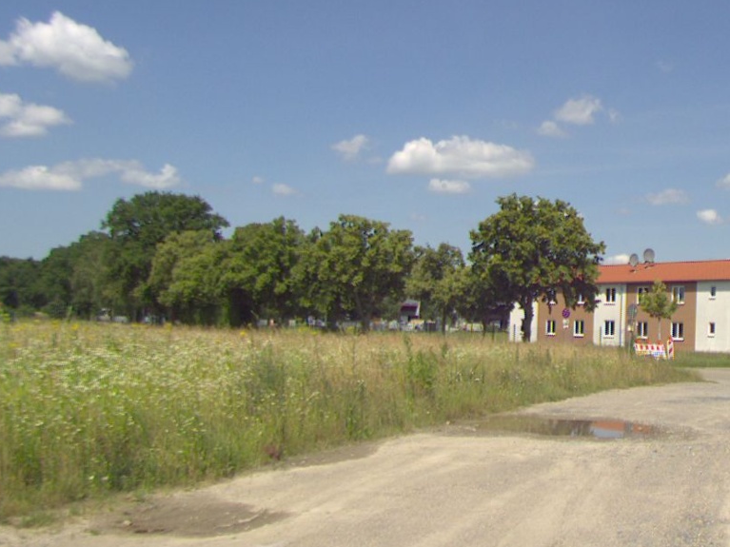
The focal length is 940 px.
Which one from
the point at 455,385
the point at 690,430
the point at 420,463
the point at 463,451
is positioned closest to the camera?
the point at 420,463

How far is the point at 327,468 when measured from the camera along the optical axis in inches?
403

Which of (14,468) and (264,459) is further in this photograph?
(264,459)

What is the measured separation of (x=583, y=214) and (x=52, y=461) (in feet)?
175

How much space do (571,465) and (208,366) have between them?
17.7ft

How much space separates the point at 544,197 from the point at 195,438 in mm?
50453

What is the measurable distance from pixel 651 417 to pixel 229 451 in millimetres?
8725

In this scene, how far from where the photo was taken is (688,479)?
8.93 meters

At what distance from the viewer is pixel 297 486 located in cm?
894

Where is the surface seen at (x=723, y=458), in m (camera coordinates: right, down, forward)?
(4.15, 2.07, 10.39)

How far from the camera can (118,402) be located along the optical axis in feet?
32.4

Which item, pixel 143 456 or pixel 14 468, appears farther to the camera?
pixel 143 456

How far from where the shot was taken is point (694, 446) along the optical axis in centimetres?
1174

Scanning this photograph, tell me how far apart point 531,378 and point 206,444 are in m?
11.9

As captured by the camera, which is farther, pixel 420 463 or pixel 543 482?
pixel 420 463

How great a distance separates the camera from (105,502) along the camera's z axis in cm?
805

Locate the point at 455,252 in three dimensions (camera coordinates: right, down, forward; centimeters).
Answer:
(665, -152, 6924)

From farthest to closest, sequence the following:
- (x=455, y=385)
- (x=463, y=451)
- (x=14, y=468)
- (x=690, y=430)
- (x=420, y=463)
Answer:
1. (x=455, y=385)
2. (x=690, y=430)
3. (x=463, y=451)
4. (x=420, y=463)
5. (x=14, y=468)

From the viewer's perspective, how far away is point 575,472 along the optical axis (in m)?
9.66

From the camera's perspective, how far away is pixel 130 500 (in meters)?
8.22

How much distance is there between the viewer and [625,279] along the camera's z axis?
7715 centimetres

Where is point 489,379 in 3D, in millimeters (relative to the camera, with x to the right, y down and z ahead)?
(2458, 2001, 18560)

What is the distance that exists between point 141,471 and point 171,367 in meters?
2.98
